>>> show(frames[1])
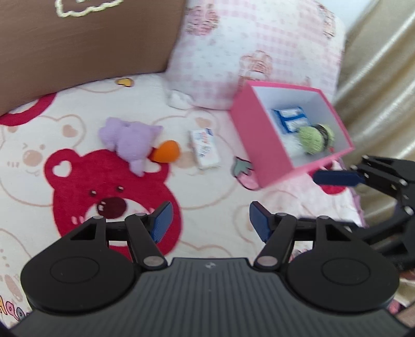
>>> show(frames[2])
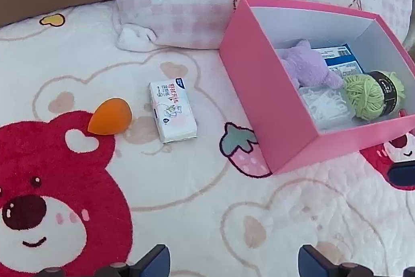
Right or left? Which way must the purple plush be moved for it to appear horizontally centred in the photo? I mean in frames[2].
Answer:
left
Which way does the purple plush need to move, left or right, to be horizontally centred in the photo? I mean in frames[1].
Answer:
right
